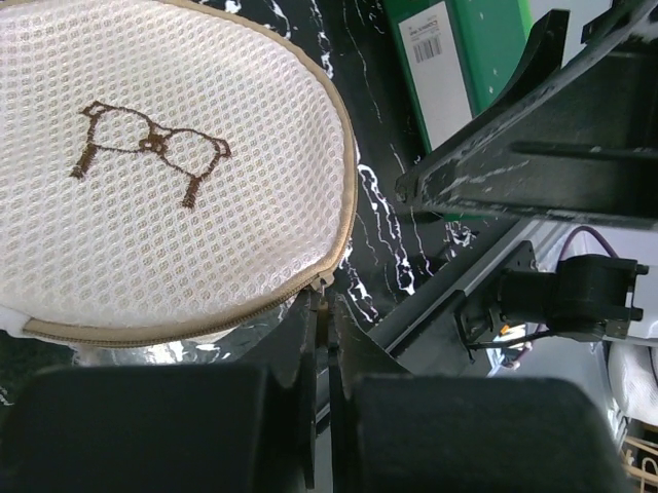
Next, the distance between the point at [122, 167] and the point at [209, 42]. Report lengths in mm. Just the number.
71

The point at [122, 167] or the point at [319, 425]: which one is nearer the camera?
point at [319, 425]

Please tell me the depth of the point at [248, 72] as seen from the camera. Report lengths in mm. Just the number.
172

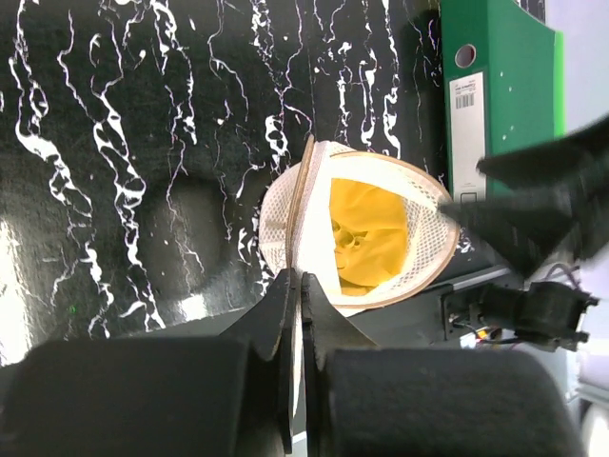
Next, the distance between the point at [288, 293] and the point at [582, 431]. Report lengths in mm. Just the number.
947

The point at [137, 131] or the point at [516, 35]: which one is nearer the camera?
point at [137, 131]

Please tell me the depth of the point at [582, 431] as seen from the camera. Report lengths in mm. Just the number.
758

